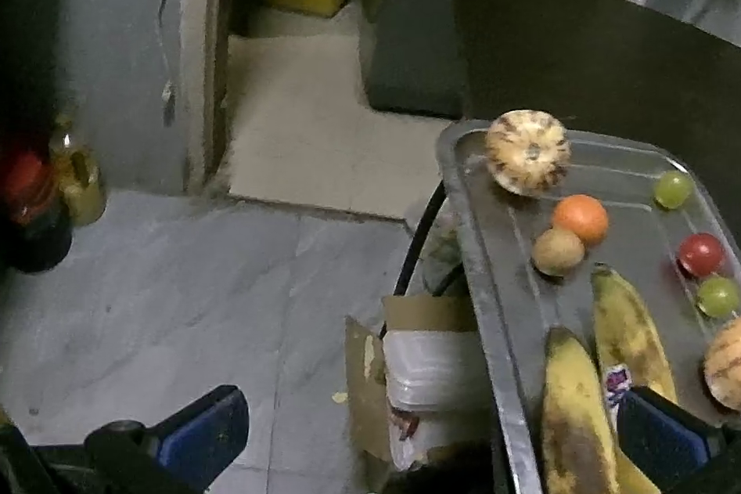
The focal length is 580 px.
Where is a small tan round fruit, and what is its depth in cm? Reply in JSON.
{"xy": [559, 250], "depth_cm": 30.7}
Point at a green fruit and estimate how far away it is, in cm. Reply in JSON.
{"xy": [672, 190], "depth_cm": 38.3}
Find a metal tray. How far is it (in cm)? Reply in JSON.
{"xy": [498, 225], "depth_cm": 34.0}
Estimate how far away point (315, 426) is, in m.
0.99
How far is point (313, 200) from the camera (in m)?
1.31
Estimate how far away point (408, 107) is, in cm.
156.8
